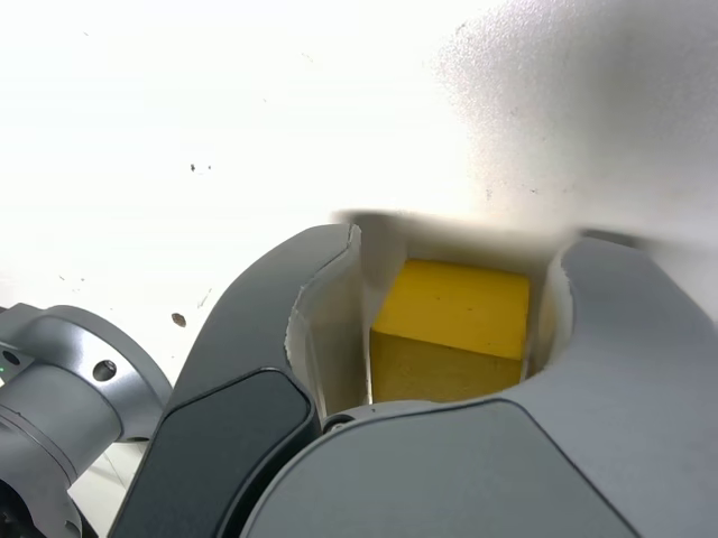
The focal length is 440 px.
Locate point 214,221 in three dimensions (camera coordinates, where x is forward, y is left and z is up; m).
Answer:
(0.173, 0.056, 0.019)

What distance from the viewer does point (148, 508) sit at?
0.191ft

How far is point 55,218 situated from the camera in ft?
0.691

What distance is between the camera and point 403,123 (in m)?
0.126

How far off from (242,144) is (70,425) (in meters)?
0.182

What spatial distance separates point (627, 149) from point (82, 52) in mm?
177

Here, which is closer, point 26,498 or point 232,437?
point 232,437

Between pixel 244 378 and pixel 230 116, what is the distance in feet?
0.336

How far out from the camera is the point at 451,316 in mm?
120

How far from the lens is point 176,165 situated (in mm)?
165

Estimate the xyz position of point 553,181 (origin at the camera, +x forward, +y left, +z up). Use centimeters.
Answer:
(11.9, -5.4, 2.4)

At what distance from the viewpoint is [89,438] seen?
0.763 feet

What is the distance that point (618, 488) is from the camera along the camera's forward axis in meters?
0.050

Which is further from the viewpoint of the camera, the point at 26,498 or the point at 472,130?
the point at 26,498

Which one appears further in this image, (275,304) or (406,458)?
(275,304)

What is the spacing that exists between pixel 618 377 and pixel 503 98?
79mm

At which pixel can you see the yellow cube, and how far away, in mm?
[456,332], 114 mm

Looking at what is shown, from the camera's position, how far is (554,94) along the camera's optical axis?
0.108 meters
